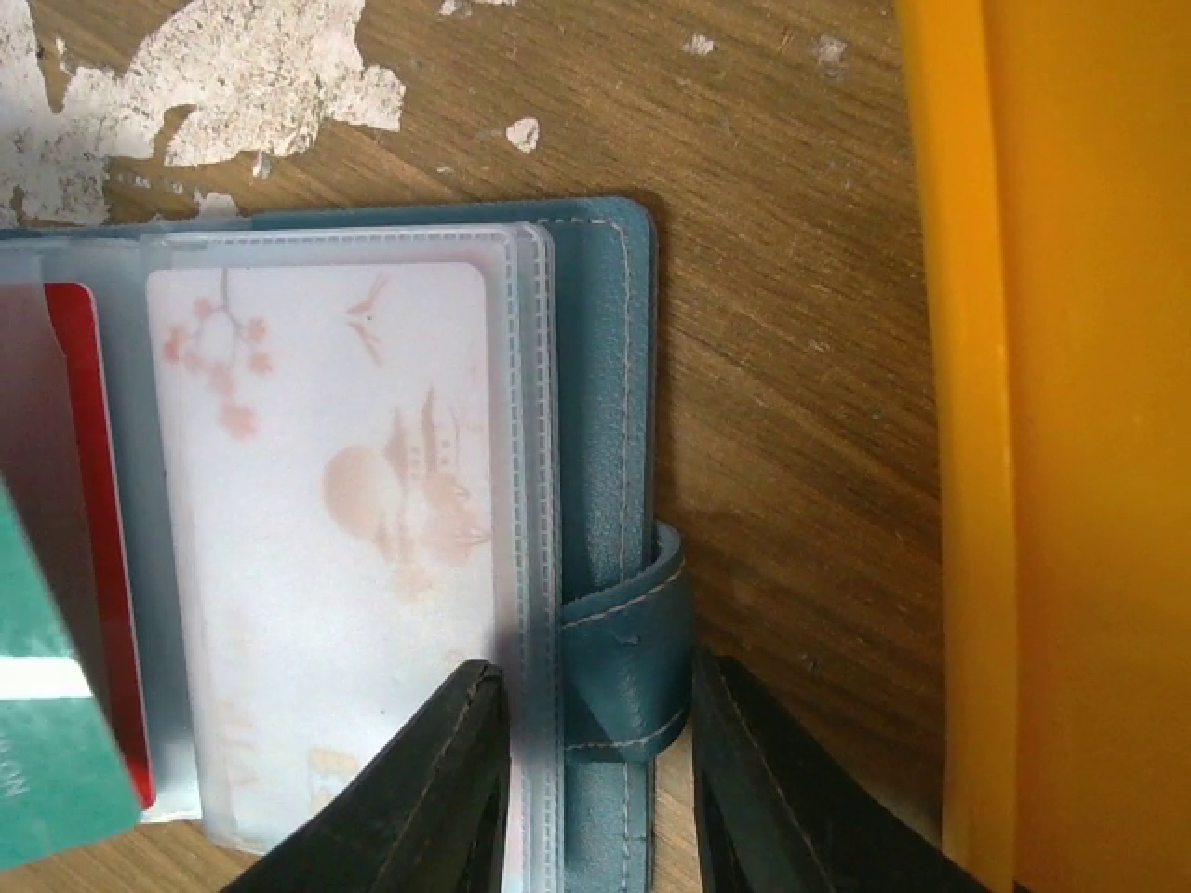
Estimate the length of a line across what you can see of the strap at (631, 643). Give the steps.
Actual span ≈ 1.6 cm
Edges: (562, 643), (693, 643)
Span in pixels = 693 - 562 = 131 px
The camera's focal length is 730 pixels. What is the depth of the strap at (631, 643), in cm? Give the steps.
Distance from the camera = focal length * actual span / span in pixels = 730 * 1.6 / 131 = 8.9 cm
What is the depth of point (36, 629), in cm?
9.7
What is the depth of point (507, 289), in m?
0.085
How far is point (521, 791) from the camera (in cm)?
9.8
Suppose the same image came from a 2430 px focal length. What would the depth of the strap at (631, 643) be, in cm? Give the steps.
Distance from the camera = focal length * actual span / span in pixels = 2430 * 1.6 / 131 = 29.7 cm
